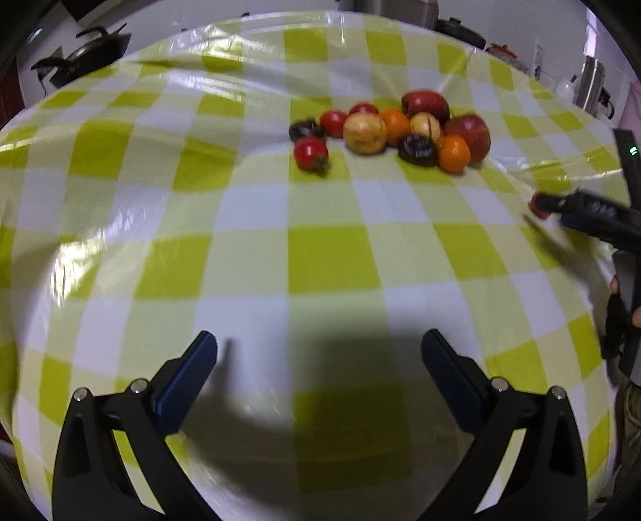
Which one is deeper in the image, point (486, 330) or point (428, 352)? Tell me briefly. It would be point (486, 330).
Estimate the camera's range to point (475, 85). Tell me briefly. Approximately 256 mm.
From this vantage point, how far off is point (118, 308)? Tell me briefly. Maybe 131 mm.
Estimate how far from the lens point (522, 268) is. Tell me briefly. About 160 mm.
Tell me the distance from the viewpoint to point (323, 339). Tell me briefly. Estimated at 129 mm.
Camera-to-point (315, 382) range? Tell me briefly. Maybe 115 mm.
